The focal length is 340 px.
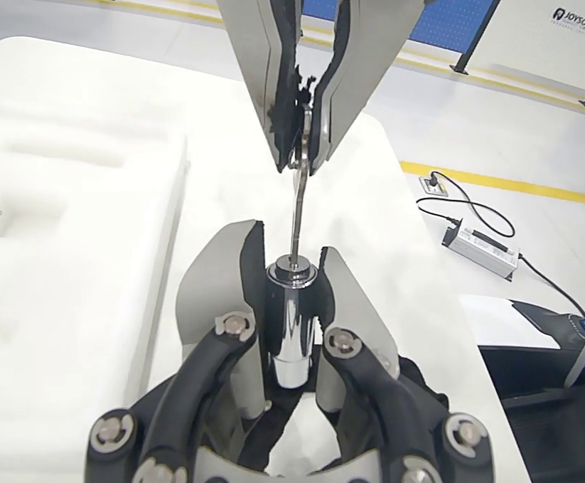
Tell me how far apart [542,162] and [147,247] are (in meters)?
2.528

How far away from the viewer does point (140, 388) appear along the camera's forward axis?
21.3 cm

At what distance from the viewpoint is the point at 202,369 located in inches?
2.79

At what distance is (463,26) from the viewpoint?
2.751m

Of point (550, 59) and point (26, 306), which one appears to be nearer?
point (26, 306)

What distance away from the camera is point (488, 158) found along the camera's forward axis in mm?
1981

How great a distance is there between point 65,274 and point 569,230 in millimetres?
2080

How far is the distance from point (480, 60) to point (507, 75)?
309 mm

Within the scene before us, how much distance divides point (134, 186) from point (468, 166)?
1954 mm

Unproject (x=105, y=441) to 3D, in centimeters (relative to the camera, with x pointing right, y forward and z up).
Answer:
(-3.8, 6.6, -4.1)

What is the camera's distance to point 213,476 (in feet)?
0.198

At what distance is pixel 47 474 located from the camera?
0.555 feet

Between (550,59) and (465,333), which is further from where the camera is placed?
(550,59)

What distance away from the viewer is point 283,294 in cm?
10.8

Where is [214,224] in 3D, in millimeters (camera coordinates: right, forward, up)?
(-76, 331, 16)

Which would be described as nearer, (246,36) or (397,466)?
(397,466)

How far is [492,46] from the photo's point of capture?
9.400 ft
